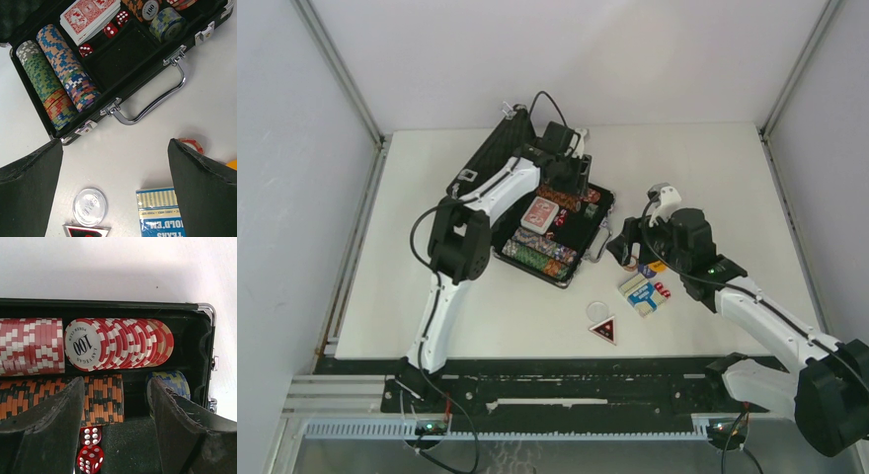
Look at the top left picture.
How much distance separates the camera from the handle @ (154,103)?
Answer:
About 28.5 cm
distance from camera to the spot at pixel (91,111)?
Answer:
About 28.4 cm
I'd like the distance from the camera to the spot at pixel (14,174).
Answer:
About 8.5 cm
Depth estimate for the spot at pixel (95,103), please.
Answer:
About 27.9 cm
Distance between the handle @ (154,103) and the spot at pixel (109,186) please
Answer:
About 12.8 cm
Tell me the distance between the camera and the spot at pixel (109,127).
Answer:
About 30.9 cm
